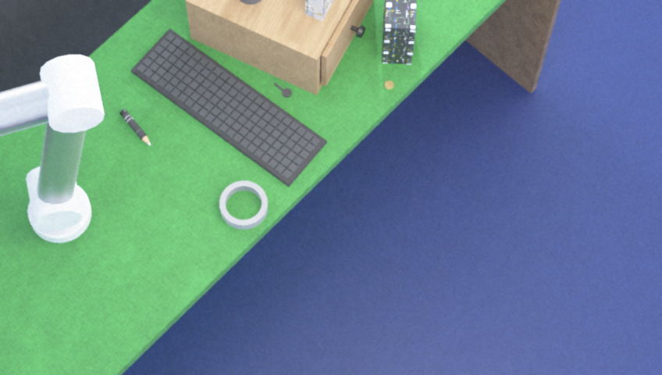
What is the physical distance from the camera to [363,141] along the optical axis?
4.369m

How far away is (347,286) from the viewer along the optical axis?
421.2cm

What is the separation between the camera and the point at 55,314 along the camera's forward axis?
10.878 feet

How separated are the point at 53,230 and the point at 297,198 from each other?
19.93 inches

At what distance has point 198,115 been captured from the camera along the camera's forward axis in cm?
347.4

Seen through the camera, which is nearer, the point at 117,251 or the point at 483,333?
the point at 117,251

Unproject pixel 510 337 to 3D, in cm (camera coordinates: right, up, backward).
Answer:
(45.8, -38.2, -416.3)

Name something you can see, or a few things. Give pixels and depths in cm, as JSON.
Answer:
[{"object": "box", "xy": [398, 31], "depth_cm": 340.5}, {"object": "keyboard", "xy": [229, 107], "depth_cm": 347.9}]

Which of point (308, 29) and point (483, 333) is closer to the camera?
point (308, 29)

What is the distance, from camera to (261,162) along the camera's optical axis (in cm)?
343.4

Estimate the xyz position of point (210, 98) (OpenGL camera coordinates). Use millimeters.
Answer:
(-257, 189, -3490)

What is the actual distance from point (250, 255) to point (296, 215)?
0.164 meters

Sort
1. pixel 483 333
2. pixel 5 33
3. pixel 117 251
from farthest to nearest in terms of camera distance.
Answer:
pixel 483 333 > pixel 5 33 > pixel 117 251

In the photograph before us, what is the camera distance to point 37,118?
2905 millimetres

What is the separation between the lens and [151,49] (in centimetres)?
353.3

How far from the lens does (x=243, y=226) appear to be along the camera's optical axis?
3.373 m

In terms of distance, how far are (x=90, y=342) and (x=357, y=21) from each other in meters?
0.890

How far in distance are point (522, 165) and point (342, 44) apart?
40.67 inches
